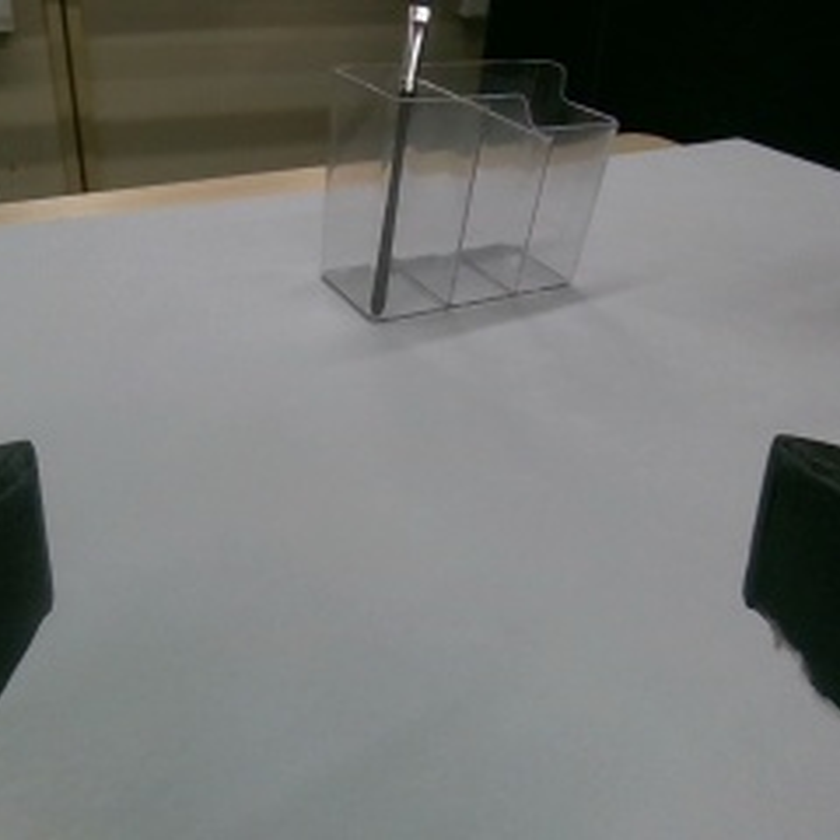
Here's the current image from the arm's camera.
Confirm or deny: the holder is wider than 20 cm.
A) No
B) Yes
A
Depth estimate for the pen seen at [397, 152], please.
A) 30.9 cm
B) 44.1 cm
A
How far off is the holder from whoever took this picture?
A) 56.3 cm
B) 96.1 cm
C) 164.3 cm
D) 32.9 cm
D
